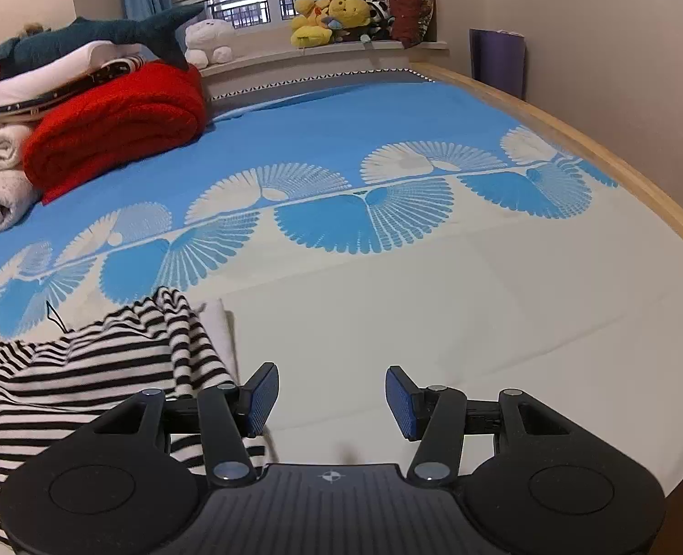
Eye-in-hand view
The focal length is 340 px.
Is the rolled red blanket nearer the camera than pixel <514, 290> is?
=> no
